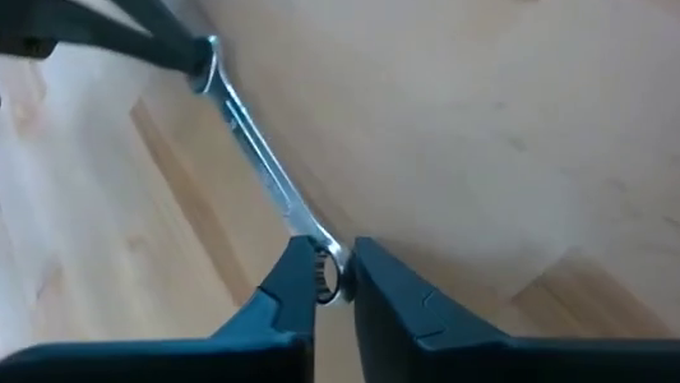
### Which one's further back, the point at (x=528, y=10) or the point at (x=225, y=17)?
point at (x=225, y=17)

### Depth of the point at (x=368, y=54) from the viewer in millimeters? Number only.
121

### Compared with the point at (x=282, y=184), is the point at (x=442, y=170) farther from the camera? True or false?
False.

